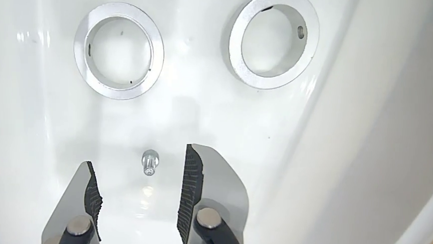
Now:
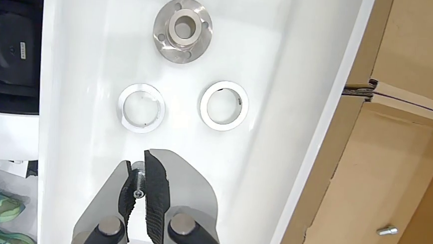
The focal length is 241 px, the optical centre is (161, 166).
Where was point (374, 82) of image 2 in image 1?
out of view
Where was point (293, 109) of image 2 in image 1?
[386, 47]
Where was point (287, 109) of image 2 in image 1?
[377, 48]
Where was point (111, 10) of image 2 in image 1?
out of view
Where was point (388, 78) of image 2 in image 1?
out of view
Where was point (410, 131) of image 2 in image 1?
out of view
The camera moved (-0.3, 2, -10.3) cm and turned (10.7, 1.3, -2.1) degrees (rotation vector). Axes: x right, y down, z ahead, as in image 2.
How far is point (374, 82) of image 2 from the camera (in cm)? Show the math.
In image 1: out of view, so can't triangulate
Depth by eye ≈ 18.5 cm
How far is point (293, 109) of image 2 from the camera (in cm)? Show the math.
In image 1: (386, 47)
Lens distortion: too large to triangulate
Depth by eye ≈ 25.4 cm
